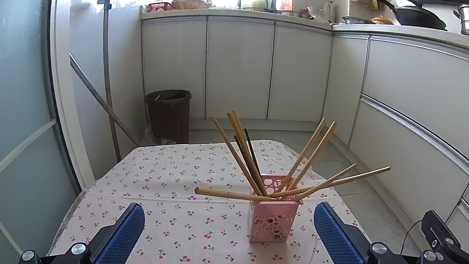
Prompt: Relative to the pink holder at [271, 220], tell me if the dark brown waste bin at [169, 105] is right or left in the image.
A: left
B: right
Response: A

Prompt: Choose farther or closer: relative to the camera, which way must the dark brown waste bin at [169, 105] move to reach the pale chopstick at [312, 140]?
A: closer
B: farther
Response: A

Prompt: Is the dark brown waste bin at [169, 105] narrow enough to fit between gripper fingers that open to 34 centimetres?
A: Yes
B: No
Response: A

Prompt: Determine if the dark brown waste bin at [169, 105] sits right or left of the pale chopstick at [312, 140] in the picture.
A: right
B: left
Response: B

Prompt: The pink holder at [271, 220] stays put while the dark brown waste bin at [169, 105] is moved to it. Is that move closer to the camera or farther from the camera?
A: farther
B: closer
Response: B

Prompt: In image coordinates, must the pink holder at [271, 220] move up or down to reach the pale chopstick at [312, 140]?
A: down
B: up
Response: B

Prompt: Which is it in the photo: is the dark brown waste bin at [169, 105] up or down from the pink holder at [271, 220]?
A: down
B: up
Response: B

